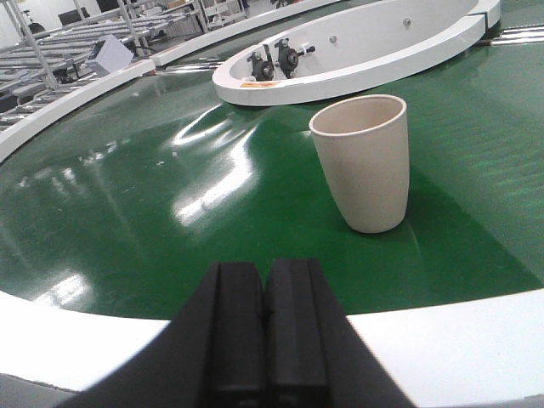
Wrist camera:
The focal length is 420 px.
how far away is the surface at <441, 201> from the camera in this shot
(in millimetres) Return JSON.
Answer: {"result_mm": 378}
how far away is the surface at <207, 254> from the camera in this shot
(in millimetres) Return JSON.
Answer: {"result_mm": 410}
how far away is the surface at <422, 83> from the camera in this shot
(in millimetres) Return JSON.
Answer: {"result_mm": 631}
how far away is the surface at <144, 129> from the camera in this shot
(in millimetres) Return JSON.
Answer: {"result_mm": 846}
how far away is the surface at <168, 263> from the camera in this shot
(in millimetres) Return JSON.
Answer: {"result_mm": 415}
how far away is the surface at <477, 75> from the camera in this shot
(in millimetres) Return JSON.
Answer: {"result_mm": 605}
